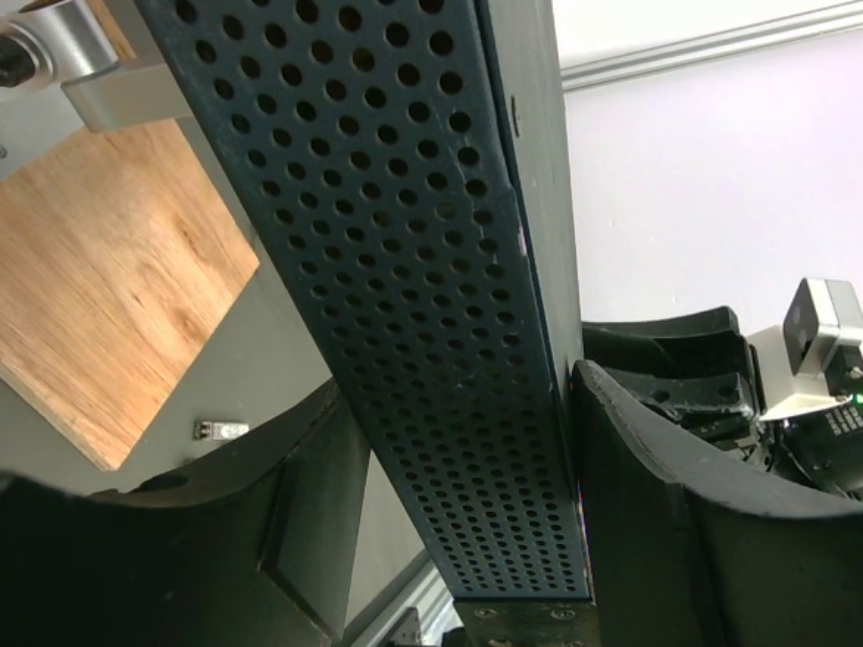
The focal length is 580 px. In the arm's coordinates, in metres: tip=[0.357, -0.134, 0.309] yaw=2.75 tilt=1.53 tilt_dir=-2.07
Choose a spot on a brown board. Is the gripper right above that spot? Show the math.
Brown board: pixel (121, 258)
Going straight down, the gripper lands: left of the picture
Gap right in the picture ≈ 0.078 m
Gap up in the picture ≈ 0.164 m
Picture right, in the arm's axes = (cos(yaw), sin(yaw)) = (cos(2.75), sin(2.75)) = (-0.924, 0.382)
Picture up, in the arm's axes = (-sin(yaw), cos(yaw)) = (-0.382, -0.924)
Move = gap right × picture right + gap up × picture up = 0.078 × (-0.924, 0.382) + 0.164 × (-0.382, -0.924) = (-0.135, -0.122) m
Target = tip + move = (0.357, -0.134) + (-0.135, -0.122) = (0.222, -0.256) m
Distance to move = √((-0.135)² + (-0.122)²) = 0.182 m
Lined up (within 0.02 m)? 0.182 ≥ 0.02, so no
